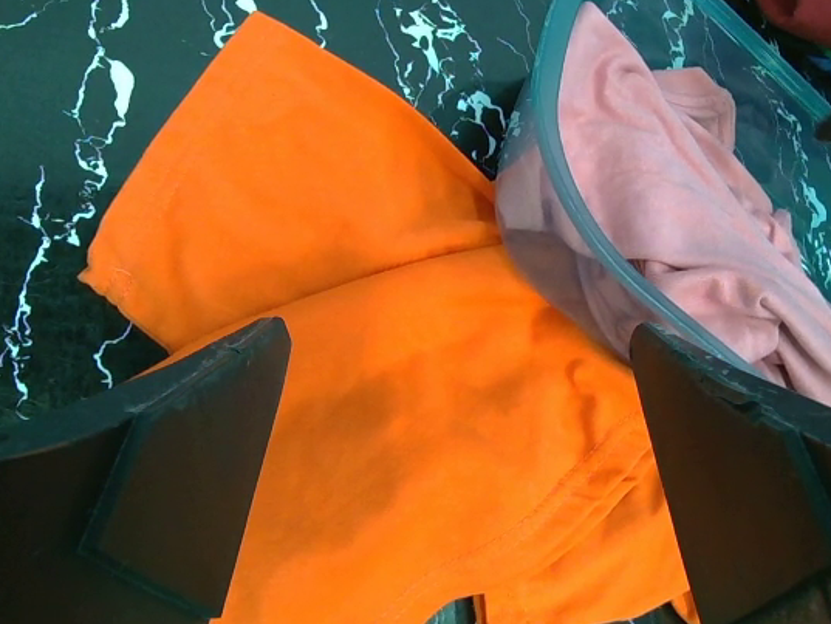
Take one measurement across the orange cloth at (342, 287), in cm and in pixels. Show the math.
Actual span ≈ 27.1 cm
Endpoints: (245, 23), (456, 597)
Span in pixels = √((456 - 245)² + (597 - 23)²) = 612 px
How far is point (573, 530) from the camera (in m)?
0.253
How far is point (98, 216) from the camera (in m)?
0.234
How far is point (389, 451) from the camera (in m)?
0.233
